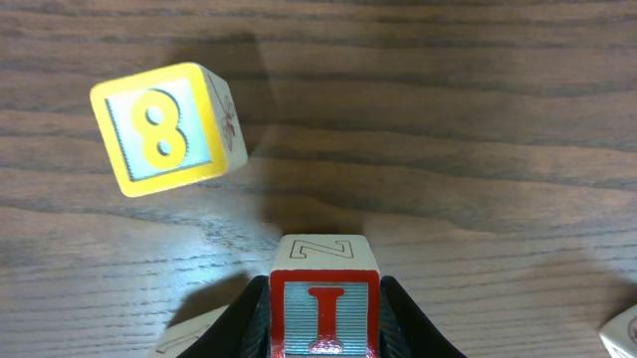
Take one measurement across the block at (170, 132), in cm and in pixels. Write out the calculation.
True size ≈ 3.0 cm
Edges: (153, 69), (184, 184)
Size in pixels = √((184 - 153)² + (184 - 69)²) = 119 px
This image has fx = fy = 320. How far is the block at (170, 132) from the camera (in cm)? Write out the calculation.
Depth = focal length × true size / size in pixels = 320 × 3.0 / 119 = 8.1 cm
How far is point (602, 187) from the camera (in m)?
0.12
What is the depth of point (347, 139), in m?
0.12
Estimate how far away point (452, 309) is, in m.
0.13
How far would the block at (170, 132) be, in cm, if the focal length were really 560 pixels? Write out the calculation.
Depth = focal length × true size / size in pixels = 560 × 3.0 / 119 = 14.1 cm
